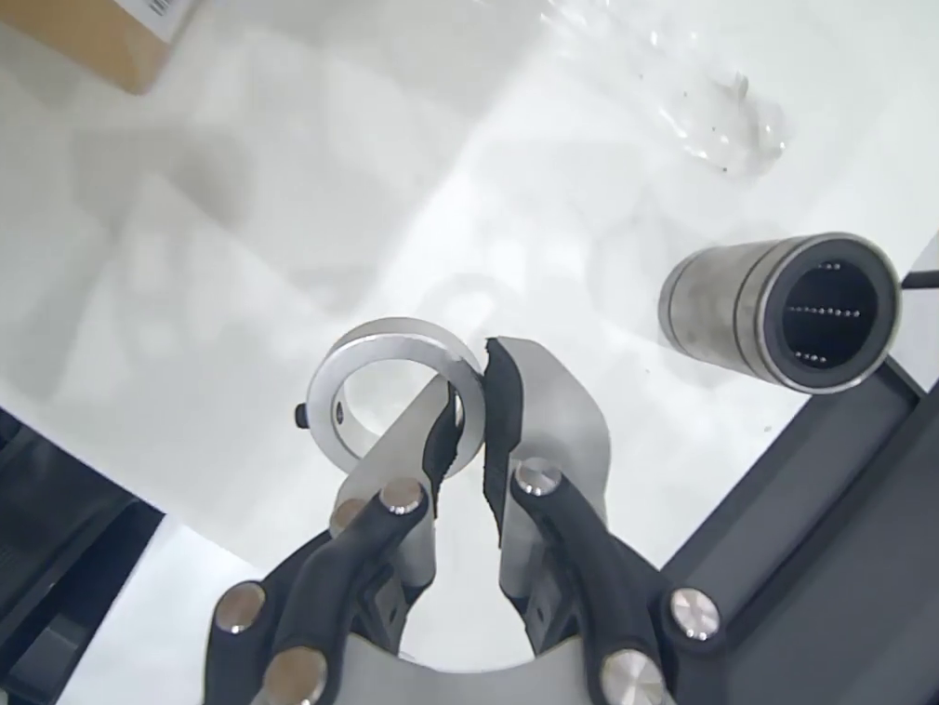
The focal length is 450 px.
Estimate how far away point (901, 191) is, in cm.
18.9
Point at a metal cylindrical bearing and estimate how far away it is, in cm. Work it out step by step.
Position in the image: (804, 313)
Opposite edges: (659, 313), (899, 313)
Size in the image = 899 - 659 = 240 px
Actual size ≈ 8.3 cm
Depth = focal length * actual size / size in the image = 450 * 8.3 / 240 = 15.6 cm
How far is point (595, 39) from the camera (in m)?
0.176
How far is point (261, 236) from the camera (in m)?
0.191
